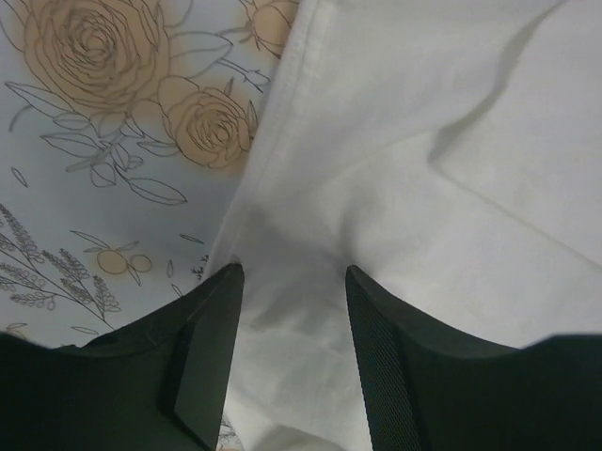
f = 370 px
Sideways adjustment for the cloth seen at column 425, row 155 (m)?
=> right 0.049 m
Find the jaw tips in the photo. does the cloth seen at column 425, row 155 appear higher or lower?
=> higher
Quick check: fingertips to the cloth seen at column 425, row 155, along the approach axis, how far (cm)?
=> 2.5 cm
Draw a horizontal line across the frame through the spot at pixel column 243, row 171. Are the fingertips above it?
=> no
